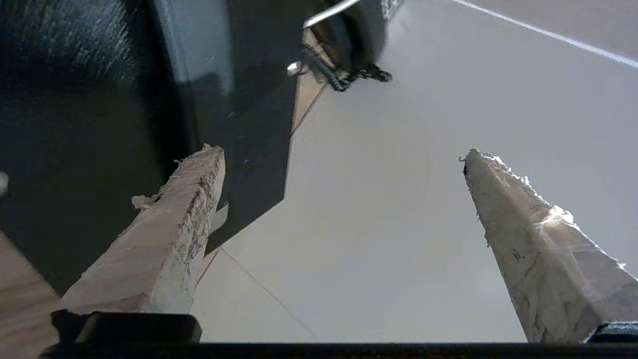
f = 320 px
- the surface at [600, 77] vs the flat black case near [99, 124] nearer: The flat black case near [99, 124]
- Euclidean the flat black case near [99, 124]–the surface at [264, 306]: 45.6 cm
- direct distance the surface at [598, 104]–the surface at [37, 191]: 55.2 cm
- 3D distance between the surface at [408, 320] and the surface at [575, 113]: 35.2 cm
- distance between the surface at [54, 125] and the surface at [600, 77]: 55.3 cm
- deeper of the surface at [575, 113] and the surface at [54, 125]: The surface at [575, 113]
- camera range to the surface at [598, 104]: 40.4 cm
